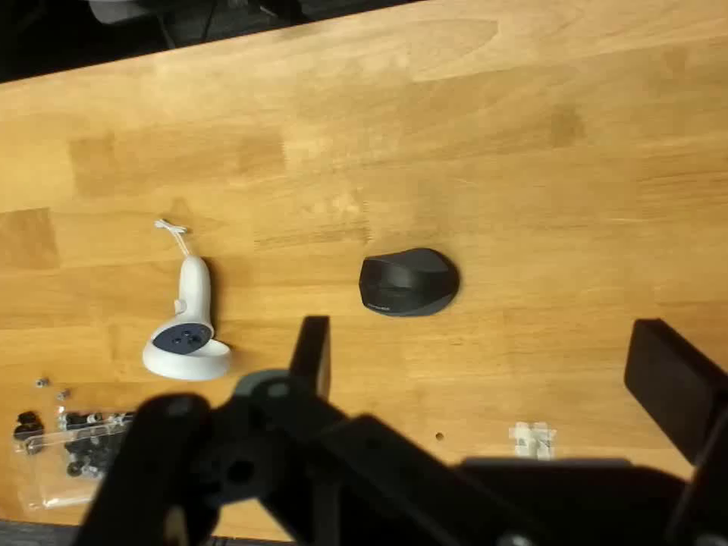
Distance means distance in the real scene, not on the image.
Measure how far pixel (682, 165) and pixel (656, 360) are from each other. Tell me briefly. roughly 16.6 inches
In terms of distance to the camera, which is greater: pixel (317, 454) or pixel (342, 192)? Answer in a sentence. I think pixel (342, 192).
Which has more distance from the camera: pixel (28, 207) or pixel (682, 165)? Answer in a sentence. Pixel (28, 207) is further away.
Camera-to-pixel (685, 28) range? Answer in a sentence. The camera is 18.5 inches from pixel (685, 28).
